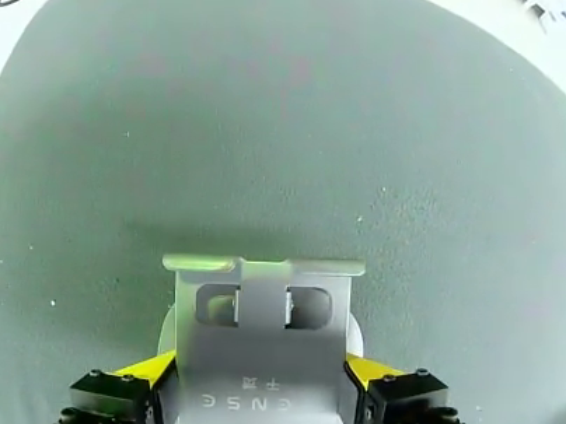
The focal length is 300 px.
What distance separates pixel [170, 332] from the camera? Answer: Close to 4.2 in.
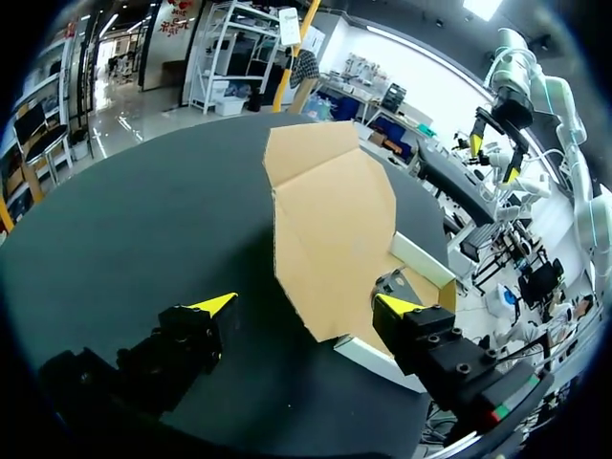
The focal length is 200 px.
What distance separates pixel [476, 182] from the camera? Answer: Close to 111.1 in.
